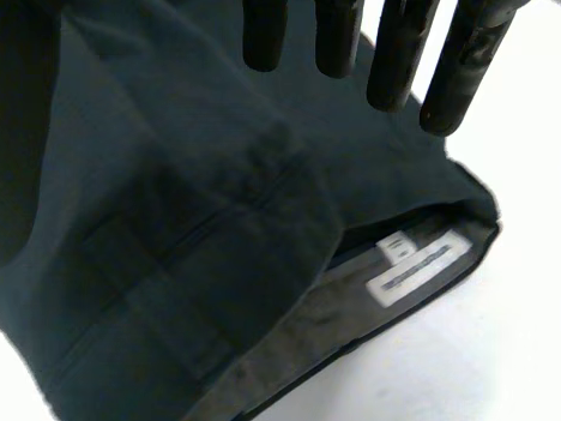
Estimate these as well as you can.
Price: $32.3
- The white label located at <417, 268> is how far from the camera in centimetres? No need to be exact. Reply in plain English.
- The white label located at <417, 268> appears at a camera distance of 27 cm.
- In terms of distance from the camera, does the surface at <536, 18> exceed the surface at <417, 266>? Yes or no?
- yes
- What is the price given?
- The price given is $32.3.
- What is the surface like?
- A plain white surface
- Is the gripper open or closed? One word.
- Open
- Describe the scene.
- A dark piece of clothing or fabric lies folded on a pale surface, with its grey inner side partly showing. Pale tags are attached to the inside near an edge. Black gripper fingers reach in from the top of the view.
